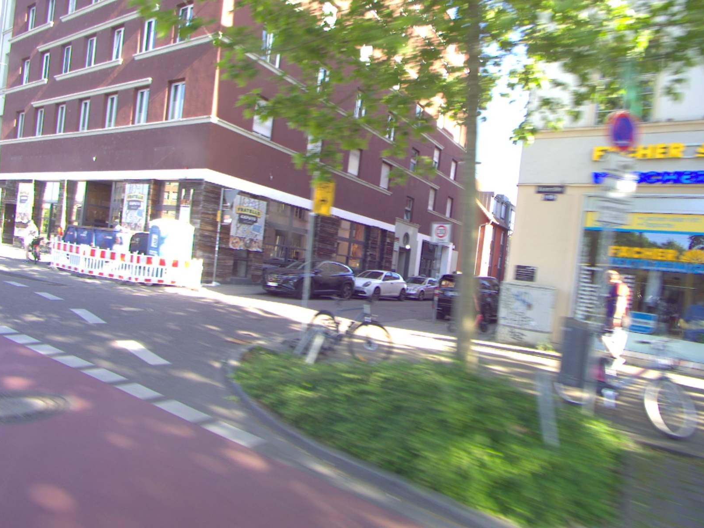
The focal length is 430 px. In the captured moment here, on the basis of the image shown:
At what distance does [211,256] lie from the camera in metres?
17.8

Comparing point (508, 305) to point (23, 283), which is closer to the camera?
point (508, 305)

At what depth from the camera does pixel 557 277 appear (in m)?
9.85

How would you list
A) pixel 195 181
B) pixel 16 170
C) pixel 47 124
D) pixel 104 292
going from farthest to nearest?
pixel 16 170 → pixel 47 124 → pixel 195 181 → pixel 104 292

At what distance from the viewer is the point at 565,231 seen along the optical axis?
32.2 ft

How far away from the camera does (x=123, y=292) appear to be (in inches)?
561

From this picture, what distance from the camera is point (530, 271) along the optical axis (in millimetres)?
10184

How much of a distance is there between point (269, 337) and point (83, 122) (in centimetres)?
2120

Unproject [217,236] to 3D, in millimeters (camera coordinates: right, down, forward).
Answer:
(-5348, -1066, 17810)

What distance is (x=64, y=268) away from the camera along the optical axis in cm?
1668

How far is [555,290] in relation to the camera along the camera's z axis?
9610 millimetres

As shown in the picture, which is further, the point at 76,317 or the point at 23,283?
the point at 23,283

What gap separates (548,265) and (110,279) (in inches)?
559

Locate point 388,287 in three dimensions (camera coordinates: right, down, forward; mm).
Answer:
(1839, 1158, 21558)

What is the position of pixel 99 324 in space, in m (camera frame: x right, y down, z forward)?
(-4.47, 1.05, 8.00)

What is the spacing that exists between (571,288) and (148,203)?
17.1 meters

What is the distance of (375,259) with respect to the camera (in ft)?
91.3

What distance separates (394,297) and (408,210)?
1110cm

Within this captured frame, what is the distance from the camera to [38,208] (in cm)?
2649

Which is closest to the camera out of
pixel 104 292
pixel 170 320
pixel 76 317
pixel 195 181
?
pixel 76 317

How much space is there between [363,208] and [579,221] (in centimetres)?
1736

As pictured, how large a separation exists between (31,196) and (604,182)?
30.3m

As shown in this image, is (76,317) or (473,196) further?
(76,317)
